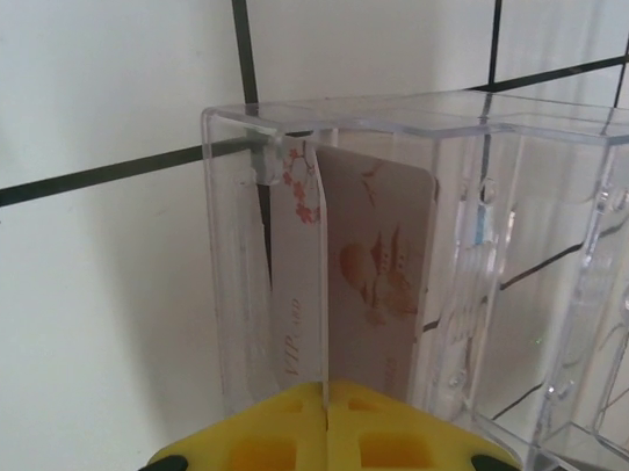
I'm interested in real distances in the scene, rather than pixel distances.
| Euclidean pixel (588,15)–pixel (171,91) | 18.1 cm. |
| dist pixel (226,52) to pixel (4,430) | 11.3 cm. |
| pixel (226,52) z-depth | 11.6 cm. |
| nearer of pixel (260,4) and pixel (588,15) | Pixel (260,4). |
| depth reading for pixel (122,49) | 10.3 cm. |
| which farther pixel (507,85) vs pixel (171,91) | Pixel (507,85). |
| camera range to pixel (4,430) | 11.7 cm. |
